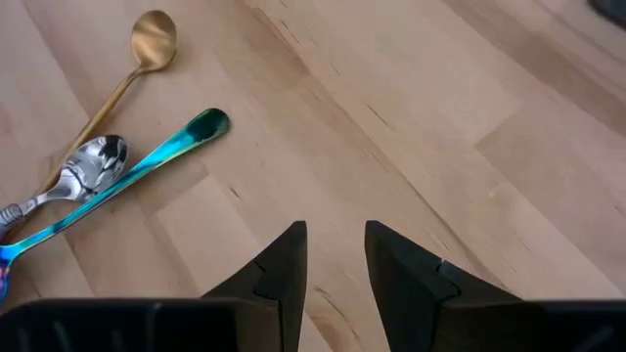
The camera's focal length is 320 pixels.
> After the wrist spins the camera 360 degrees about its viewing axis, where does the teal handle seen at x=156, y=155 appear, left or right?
left
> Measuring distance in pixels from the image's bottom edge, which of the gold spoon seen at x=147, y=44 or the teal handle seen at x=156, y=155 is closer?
the teal handle
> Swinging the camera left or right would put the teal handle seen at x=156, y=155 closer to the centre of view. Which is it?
left
